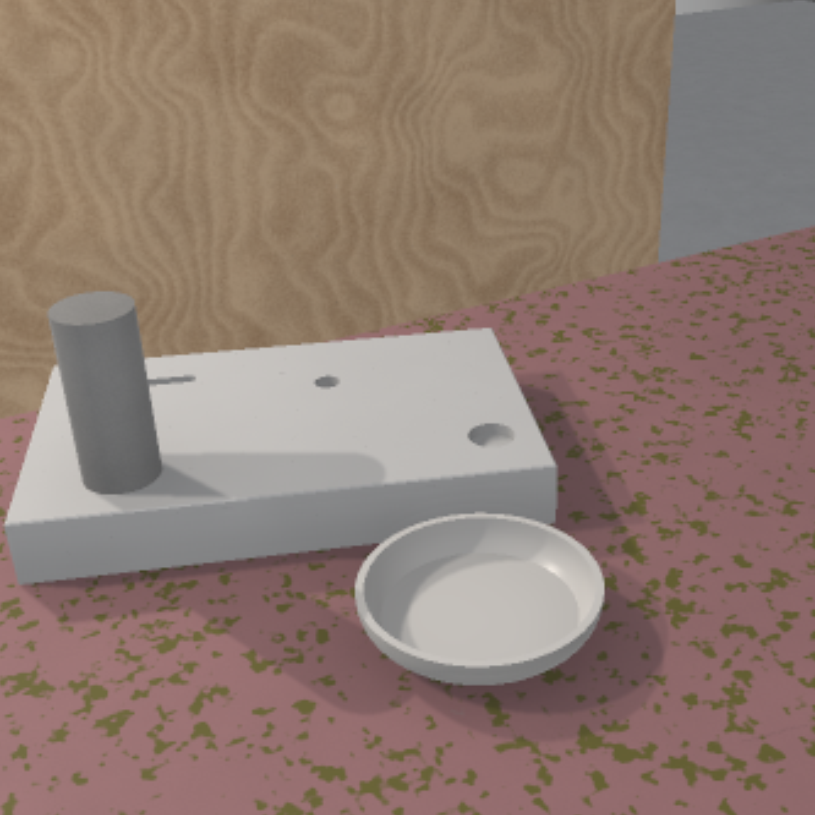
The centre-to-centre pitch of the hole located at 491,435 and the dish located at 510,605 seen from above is 0.062 m.
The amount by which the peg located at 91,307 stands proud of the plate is 0.051 m.
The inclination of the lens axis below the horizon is 29 degrees.
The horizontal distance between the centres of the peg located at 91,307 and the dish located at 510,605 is 0.109 m.
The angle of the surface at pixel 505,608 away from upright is 90 degrees.
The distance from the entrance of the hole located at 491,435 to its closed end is 0.004 m.
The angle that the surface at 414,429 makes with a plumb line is 90 degrees.
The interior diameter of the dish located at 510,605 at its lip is 0.059 m.
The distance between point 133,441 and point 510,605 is 0.110 m.
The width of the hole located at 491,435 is 0.014 m.
